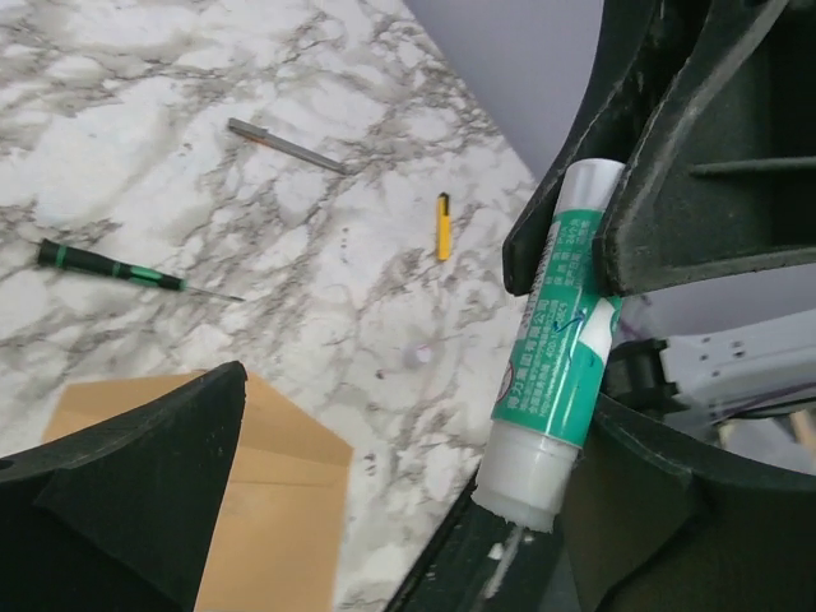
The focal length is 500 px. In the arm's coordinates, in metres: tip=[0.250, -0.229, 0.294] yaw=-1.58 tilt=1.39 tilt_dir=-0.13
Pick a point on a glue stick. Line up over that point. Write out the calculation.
Glue stick: at (551, 385)
Going straight down, the gripper lands at: (389, 375)
Error right in the picture: about 0.000 m
Error up in the picture: about -0.020 m
Picture right, in the arm's axes = (cos(yaw), sin(yaw)) = (cos(-1.58), sin(-1.58)) = (-0.009, -1.000)
Picture up, in the arm's axes = (-sin(yaw), cos(yaw)) = (1.000, -0.009)
Move = error right * picture right + error up * picture up = 0.000 * (-0.009, -1.000) + (-0.020) * (1.000, -0.009) = (-0.020, 0.000) m
Goal = tip + move = (0.250, -0.229) + (-0.020, 0.000) = (0.230, -0.229) m
Distance to move = sqrt((-0.020)^2 + 0.000^2) = 0.02000 m
Lined up before moving (within 0.02 m)? 0.02000 >= 0.02, so no
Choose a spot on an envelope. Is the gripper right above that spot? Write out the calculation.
Envelope: at (278, 528)
Going straight down, the gripper lands at: (389, 375)
Error right in the picture: about 0.068 m (measured in the arm's xy plane; from this camera angle, the point appears left of the landing spot)
Error up in the picture: about -0.023 m
Picture right, in the arm's axes = (cos(yaw), sin(yaw)) = (cos(-1.58), sin(-1.58)) = (-0.009, -1.000)
Picture up, in the arm's axes = (-sin(yaw), cos(yaw)) = (1.000, -0.009)
Move = error right * picture right + error up * picture up = 0.068 * (-0.009, -1.000) + (-0.023) * (1.000, -0.009) = (-0.024, -0.068) m
Goal = tip + move = (0.250, -0.229) + (-0.024, -0.068) = (0.226, -0.297) m
Distance to move = sqrt((-0.024)^2 + (-0.068)^2) = 0.072 m
Lined up (within 0.02 m)? 0.072 >= 0.02, so no
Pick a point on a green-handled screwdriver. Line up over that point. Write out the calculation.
Green-handled screwdriver: at (58, 255)
Going straight down, the gripper lands at: (389, 375)
Error right in the picture: about -0.122 m
Error up in the picture: about 0.145 m
Picture right, in the arm's axes = (cos(yaw), sin(yaw)) = (cos(-1.58), sin(-1.58)) = (-0.009, -1.000)
Picture up, in the arm's axes = (-sin(yaw), cos(yaw)) = (1.000, -0.009)
Move = error right * picture right + error up * picture up = -0.122 * (-0.009, -1.000) + 0.145 * (1.000, -0.009) = (0.146, 0.121) m
Goal = tip + move = (0.250, -0.229) + (0.146, 0.121) = (0.396, -0.108) m
Distance to move = sqrt(0.146^2 + 0.121^2) = 0.190 m
Lined up before moving (within 0.02 m)? 0.190 >= 0.02, so no
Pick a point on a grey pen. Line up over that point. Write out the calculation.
Grey pen: at (242, 128)
Going straight down, the gripper lands at: (389, 375)
Error right in the picture: about -0.020 m
Error up in the picture: about 0.335 m
Picture right, in the arm's axes = (cos(yaw), sin(yaw)) = (cos(-1.58), sin(-1.58)) = (-0.009, -1.000)
Picture up, in the arm's axes = (-sin(yaw), cos(yaw)) = (1.000, -0.009)
Move = error right * picture right + error up * picture up = -0.020 * (-0.009, -1.000) + 0.335 * (1.000, -0.009) = (0.335, 0.017) m
Goal = tip + move = (0.250, -0.229) + (0.335, 0.017) = (0.585, -0.212) m
Distance to move = sqrt(0.335^2 + 0.017^2) = 0.335 m
Lined up before moving (within 0.02 m)? 0.335 >= 0.02, so no
